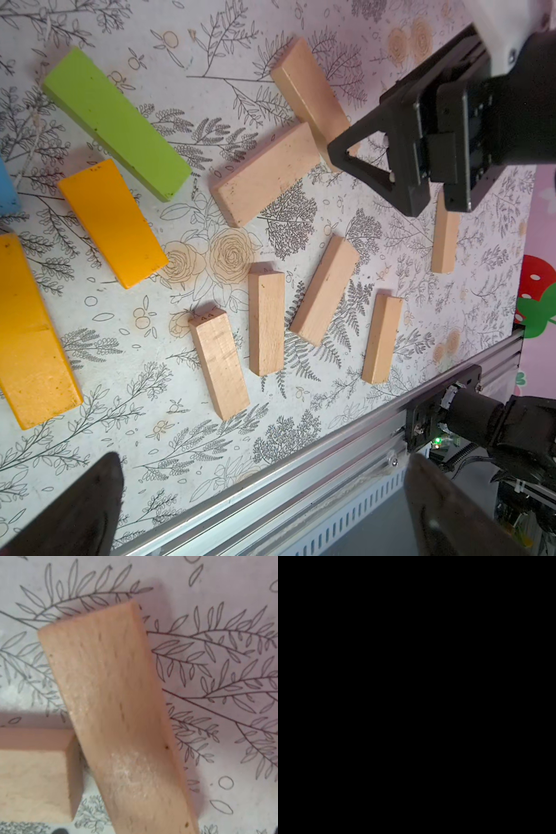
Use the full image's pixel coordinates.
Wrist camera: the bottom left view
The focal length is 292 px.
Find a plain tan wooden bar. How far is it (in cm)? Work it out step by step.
Pixel: (118, 720)
Endpoints: (82, 749), (171, 724)
Size in pixels = √((171 - 82)² + (749 - 724)²) = 92 px
Real size ≈ 3.0 cm
Distance = focal length · real size / size in pixels = 292 · 3.0 / 92 = 9.5 cm
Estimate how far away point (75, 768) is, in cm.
11.0
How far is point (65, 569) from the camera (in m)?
0.094
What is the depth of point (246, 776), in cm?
12.0
